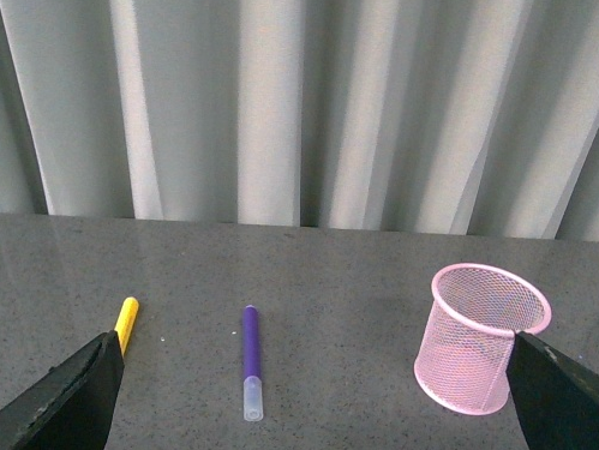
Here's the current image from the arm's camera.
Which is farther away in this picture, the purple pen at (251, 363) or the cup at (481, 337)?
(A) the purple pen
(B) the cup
A

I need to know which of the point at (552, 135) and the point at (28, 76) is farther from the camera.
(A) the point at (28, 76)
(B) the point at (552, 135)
B

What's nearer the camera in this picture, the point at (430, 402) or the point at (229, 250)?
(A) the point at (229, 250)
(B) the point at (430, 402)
B

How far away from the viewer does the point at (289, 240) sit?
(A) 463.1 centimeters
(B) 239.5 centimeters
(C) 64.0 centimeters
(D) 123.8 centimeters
C

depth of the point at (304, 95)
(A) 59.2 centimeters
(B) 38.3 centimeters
A

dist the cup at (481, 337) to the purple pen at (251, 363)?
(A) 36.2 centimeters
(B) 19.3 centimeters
B

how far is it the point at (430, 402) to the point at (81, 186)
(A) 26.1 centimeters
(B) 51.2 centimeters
B

